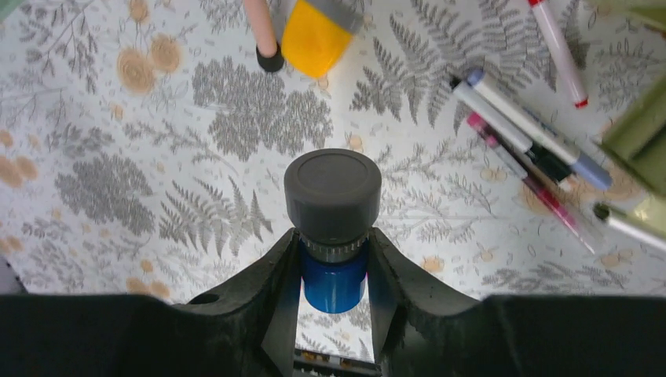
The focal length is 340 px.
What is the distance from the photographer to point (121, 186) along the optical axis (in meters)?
0.383

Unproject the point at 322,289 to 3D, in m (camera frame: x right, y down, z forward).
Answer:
(-0.005, 0.037, 0.130)

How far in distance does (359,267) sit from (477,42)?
18.1 cm

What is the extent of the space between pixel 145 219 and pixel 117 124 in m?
0.114

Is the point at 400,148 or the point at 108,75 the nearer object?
the point at 400,148

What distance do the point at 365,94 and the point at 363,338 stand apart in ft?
0.885

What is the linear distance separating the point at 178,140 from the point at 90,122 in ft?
0.355

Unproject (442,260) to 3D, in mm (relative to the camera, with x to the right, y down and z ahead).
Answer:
(96, 62, 307)

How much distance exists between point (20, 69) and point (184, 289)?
29.7 cm

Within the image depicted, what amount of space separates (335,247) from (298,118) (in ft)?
0.622

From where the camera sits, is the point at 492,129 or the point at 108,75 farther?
the point at 108,75

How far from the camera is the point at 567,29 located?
0.207 metres

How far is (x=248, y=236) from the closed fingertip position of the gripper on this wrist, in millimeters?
233

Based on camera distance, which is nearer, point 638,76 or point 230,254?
point 638,76

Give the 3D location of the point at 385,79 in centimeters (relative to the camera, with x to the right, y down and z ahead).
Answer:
(3.6, -8.3, 25.0)

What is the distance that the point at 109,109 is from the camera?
33.7 centimetres

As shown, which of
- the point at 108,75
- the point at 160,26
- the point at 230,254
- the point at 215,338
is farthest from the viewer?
the point at 230,254

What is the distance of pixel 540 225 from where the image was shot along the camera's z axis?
0.267 metres

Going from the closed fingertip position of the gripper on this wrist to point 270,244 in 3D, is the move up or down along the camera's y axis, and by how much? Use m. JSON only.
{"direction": "down", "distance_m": 0.037}

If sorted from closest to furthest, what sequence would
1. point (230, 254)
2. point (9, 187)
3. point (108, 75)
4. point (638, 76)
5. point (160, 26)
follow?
point (638, 76) → point (160, 26) → point (108, 75) → point (230, 254) → point (9, 187)

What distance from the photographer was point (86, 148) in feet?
1.217

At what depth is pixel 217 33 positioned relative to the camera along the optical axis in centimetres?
27.0

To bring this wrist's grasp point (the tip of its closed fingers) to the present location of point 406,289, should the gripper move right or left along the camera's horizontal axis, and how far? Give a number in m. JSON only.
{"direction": "right", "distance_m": 0.017}

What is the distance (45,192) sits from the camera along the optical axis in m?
0.428

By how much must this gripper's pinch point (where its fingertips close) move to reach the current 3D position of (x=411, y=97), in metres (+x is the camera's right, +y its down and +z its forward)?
(0.057, -0.088, 0.102)

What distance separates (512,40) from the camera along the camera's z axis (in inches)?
8.56

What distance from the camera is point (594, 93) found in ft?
0.714
